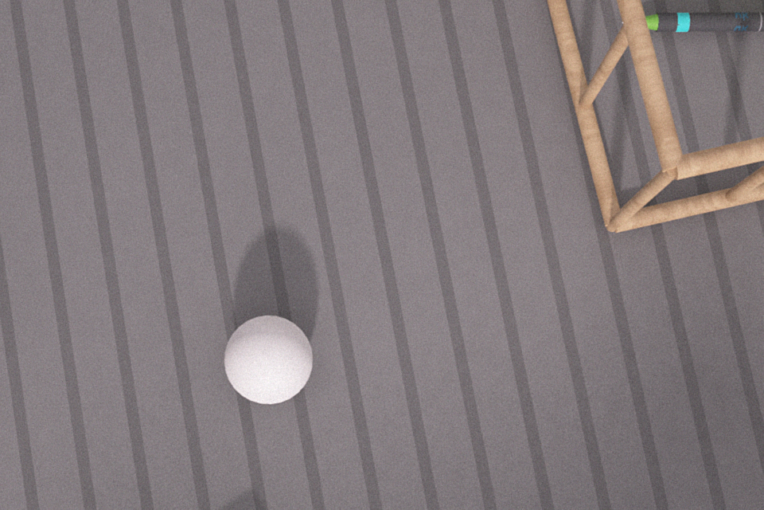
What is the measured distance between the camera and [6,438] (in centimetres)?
48.4

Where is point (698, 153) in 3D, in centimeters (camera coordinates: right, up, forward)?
(10.3, 3.3, 38.6)

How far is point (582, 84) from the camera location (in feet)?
1.627

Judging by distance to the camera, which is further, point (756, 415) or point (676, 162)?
point (756, 415)

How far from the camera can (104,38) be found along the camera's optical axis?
1.670ft

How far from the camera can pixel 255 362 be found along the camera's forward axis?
0.454m

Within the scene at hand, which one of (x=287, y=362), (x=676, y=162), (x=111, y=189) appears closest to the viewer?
(x=676, y=162)

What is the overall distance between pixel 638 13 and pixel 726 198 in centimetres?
12.4

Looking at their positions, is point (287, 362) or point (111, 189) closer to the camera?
point (287, 362)

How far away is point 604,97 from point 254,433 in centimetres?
20.4

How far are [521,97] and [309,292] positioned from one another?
12.3 centimetres

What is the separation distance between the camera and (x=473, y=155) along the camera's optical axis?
1.643 feet

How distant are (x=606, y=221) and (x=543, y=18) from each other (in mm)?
93

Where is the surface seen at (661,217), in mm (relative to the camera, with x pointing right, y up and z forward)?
(116, 16, 488)

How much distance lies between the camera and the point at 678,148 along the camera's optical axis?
386 millimetres

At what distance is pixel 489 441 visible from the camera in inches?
19.01

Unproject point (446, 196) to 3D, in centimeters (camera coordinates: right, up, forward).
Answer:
(2.7, 2.5, 49.8)

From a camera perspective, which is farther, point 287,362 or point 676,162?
point 287,362

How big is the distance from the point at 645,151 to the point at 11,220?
0.883 ft

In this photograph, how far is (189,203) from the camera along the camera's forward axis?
0.498 metres

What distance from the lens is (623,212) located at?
0.460 m

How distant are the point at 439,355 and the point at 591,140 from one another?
0.359 ft

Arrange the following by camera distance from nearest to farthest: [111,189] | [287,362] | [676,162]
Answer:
[676,162] → [287,362] → [111,189]
